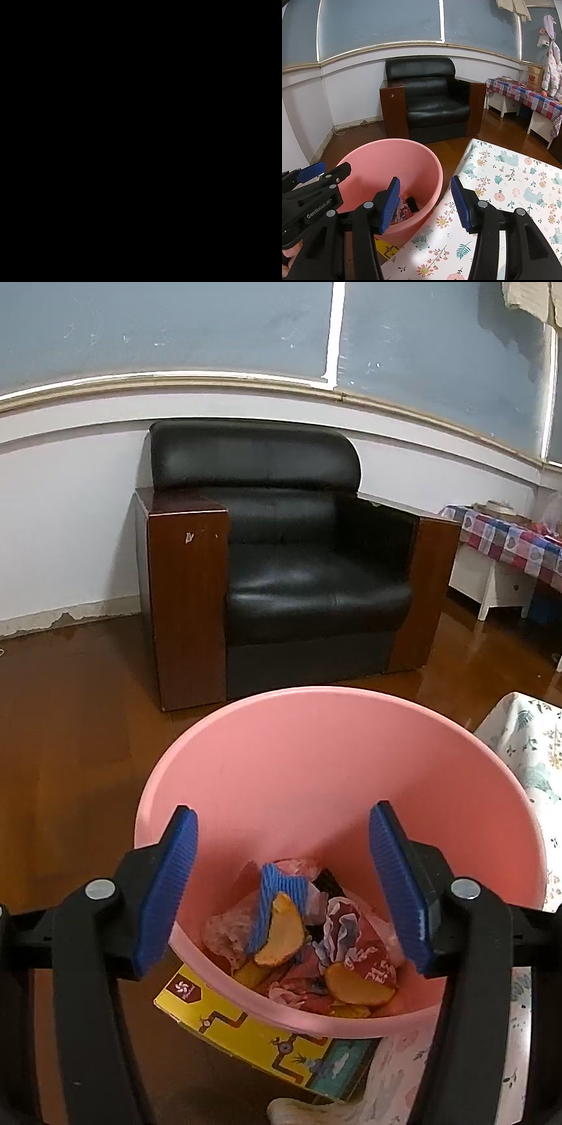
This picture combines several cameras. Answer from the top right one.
Could you estimate how far the floral cloth at <524, 194> is from the camera?
Options: 194 millimetres | 105 millimetres
194 millimetres
Work out which of point <342, 70> and point <472, 71> is closer to the camera.
Options: point <472, 71> | point <342, 70>
point <342, 70>
If I'm looking through this camera, how far away is point <481, 85>?
Options: 2139 millimetres | 458 millimetres | 212 millimetres | 989 millimetres
989 millimetres
Could you work out the distance between the floral cloth at <524, 194> and point <342, 70>?
Options: 4065 millimetres | 2742 millimetres | 1850 millimetres
1850 millimetres
Depth estimate for point <342, 173>, please.
Options: 231 millimetres | 134 millimetres
134 millimetres
Give the depth of point <454, 103> relative to the camera.
Options: 1769 millimetres | 1117 millimetres
1117 millimetres
